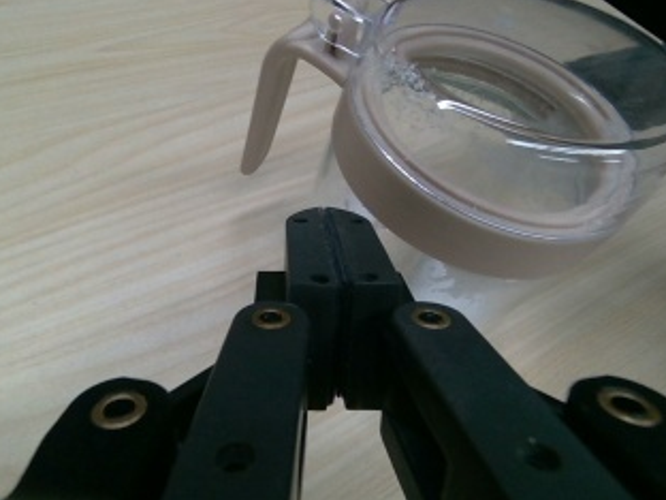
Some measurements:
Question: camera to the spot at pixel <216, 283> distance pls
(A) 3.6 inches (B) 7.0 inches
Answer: B

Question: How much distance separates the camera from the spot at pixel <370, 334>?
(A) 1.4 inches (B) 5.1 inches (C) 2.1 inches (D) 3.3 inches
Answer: D

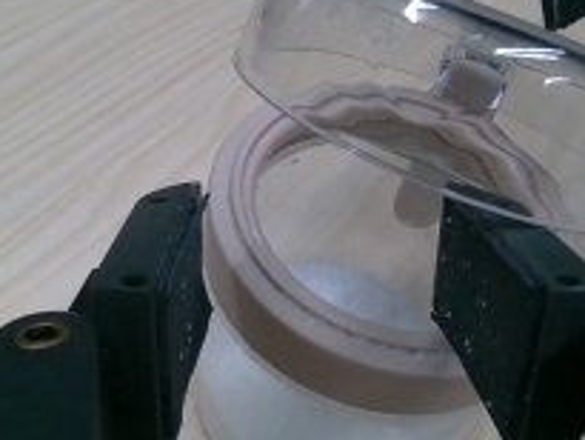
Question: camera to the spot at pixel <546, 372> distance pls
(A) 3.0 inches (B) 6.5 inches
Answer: A

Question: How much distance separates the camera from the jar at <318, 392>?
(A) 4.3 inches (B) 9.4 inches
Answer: A

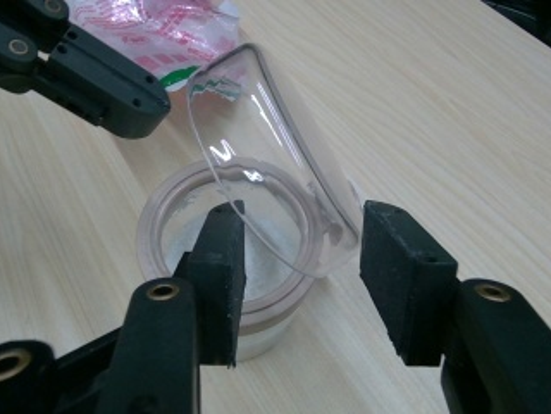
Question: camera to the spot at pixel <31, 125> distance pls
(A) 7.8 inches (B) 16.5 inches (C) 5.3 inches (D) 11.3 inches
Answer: D

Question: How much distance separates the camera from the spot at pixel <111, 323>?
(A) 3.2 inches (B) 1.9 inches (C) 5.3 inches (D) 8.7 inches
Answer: D

